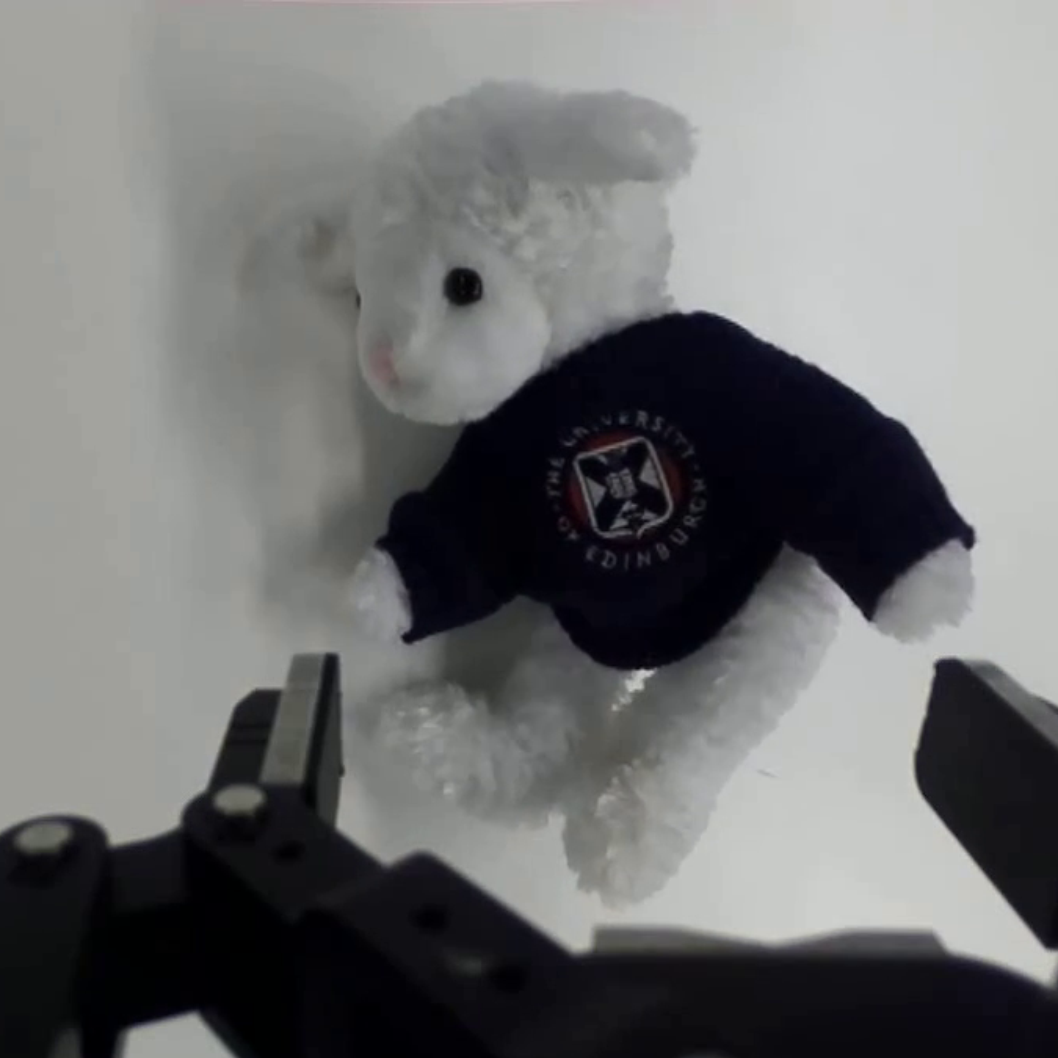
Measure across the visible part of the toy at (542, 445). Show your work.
True span ≈ 23.9 cm
Edge pixels: (357, 185), (756, 745)
Span in pixels = √((756 - 357)² + (745 - 185)²) = 688 px
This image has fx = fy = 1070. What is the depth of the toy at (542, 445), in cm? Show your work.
Distance from the camera = focal length × true span / span in pixels = 1070 × 23.9 / 688 = 37.2 cm
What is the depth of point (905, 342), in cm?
47.7
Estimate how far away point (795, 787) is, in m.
0.509
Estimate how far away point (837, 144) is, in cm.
45.3
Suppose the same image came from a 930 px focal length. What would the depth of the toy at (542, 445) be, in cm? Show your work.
Distance from the camera = focal length × true span / span in pixels = 930 × 23.9 / 688 = 32.3 cm
